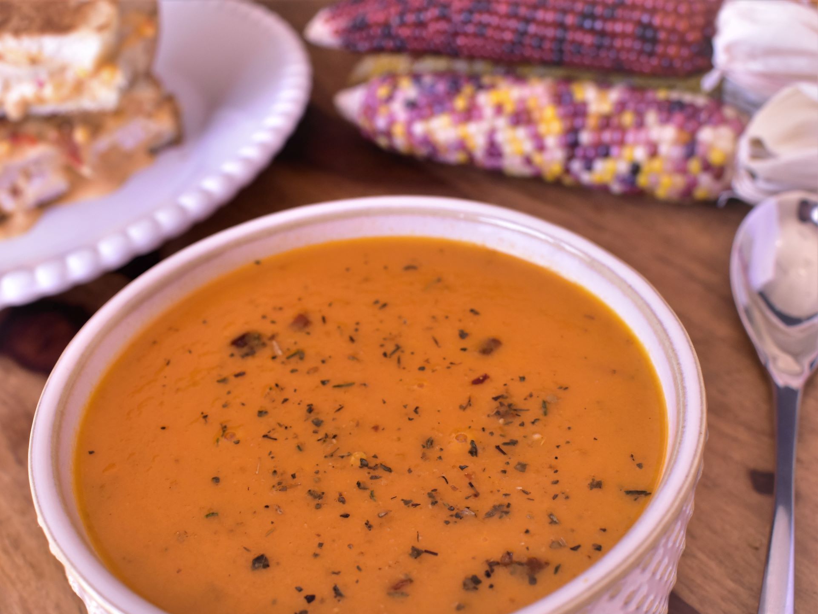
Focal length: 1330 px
Check which of the orange tomato soup and the purple and yellow corn cob at [555, 130] is farther from the camera.

That's the purple and yellow corn cob.

Check which of the surface at [752, 246] and the surface at [515, 45] is farther from the camera.

That's the surface at [515, 45].

Calculate the distance from the surface at [515, 45] to the surface at [294, 92].

About 70 mm apart.

So is the surface at [599, 22] further from the camera than 800 mm, would you say?

No.

Find the distance between the surface at [294, 92] and the camera.

It's about 409 mm away.

